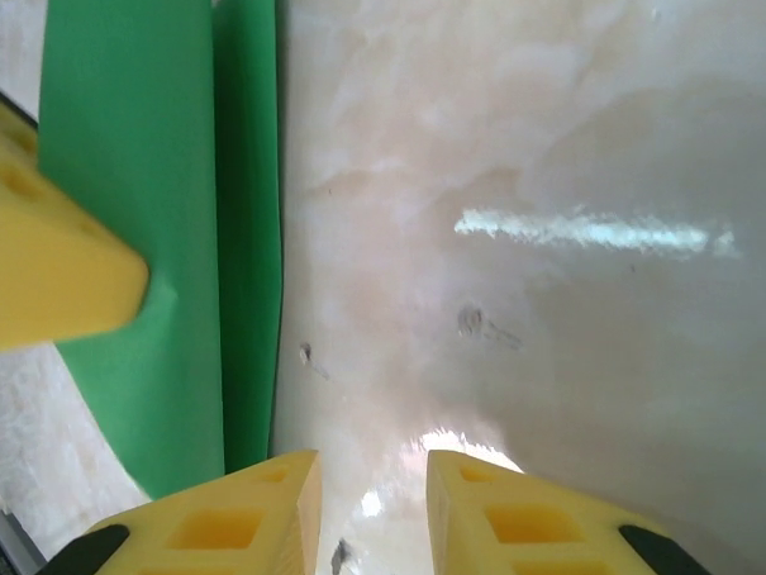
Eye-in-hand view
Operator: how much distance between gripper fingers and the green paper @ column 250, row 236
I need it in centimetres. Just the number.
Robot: 7.9
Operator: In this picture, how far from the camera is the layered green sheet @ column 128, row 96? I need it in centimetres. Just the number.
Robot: 10.1
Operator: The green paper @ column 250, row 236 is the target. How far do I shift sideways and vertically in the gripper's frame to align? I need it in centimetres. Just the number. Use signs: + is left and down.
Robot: (+3.6, -2.3)
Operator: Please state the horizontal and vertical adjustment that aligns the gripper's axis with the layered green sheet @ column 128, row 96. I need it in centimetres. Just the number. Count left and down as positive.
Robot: (+5.1, -6.3)
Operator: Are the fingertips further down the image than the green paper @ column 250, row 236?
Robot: yes
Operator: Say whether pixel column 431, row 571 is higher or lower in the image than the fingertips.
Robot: lower
